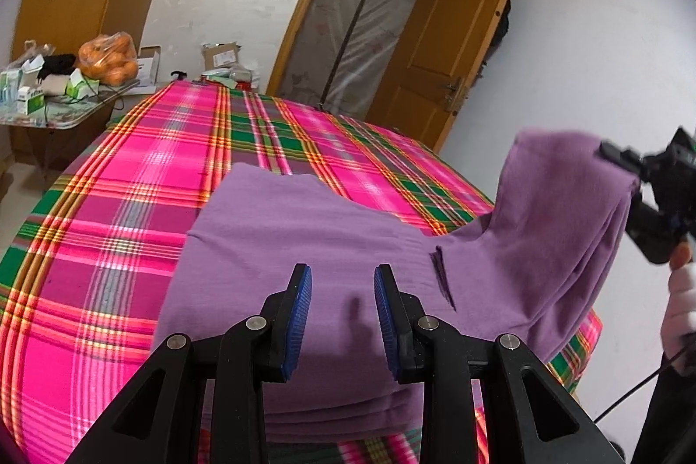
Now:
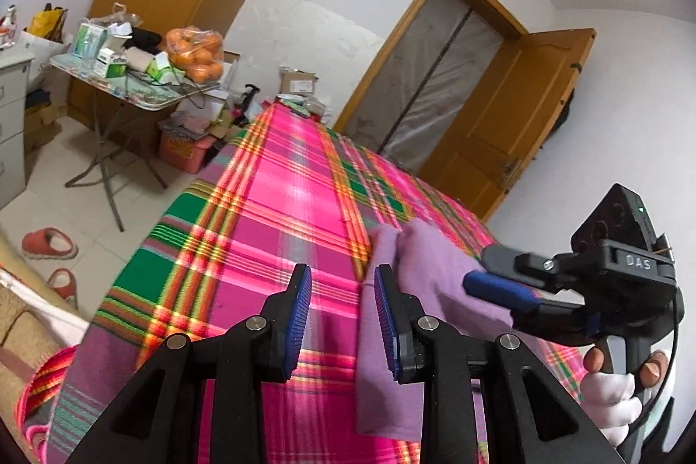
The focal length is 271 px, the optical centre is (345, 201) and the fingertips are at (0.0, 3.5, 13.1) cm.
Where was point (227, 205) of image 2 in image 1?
[79, 190]
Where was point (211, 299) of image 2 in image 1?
[45, 276]
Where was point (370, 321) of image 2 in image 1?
[176, 278]
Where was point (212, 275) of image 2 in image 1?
[50, 254]
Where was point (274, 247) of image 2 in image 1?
[110, 217]
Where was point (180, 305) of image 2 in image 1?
[24, 285]
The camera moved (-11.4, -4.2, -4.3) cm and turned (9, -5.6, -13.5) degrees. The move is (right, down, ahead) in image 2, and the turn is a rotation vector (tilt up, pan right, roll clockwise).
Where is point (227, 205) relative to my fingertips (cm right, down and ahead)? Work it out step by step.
Match in image 1: (79, 190)
Lens distortion: too large to triangulate
Estimated depth ~ 22.2 cm
Right of the camera ~ -10.4 cm
Down from the camera ~ 0.4 cm
From the fingertips = (right, down, depth) - fingertips = (-10.4, 0.4, 22.2) - (0.0, 3.5, 13.1) = (-10.4, -3.1, 9.1) cm
Would the fingertips close on that exact spot? no
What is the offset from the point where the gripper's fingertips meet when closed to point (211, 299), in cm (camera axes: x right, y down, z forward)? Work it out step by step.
Match in image 1: (45, 276)
Lens distortion: too large to triangulate
Estimated depth ~ 14.0 cm
Right of the camera ~ -8.0 cm
Down from the camera ~ 5.8 cm
From the fingertips = (right, down, depth) - fingertips = (-8.0, 5.8, 14.0) - (0.0, 3.5, 13.1) = (-8.0, 2.3, 0.9) cm
Would the fingertips close on that exact spot? no
